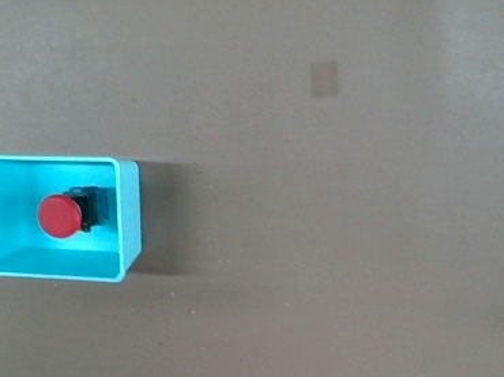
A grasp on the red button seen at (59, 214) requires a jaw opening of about 3.7 centimeters.
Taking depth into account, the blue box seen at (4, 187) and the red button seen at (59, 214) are 9.8 centimeters apart.
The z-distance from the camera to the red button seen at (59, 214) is 44.7 centimeters.
